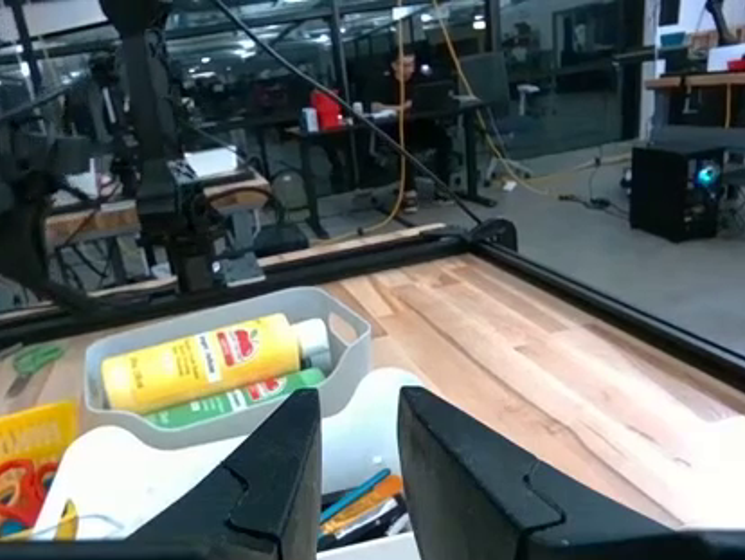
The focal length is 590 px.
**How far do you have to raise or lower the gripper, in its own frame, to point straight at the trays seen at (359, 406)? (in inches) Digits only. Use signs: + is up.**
-4.3

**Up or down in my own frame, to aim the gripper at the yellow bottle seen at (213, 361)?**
down

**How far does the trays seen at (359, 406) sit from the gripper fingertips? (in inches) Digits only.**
9.3

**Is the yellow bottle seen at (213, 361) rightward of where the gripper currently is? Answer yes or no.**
no

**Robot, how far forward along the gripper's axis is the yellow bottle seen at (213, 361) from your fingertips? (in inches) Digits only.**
10.9

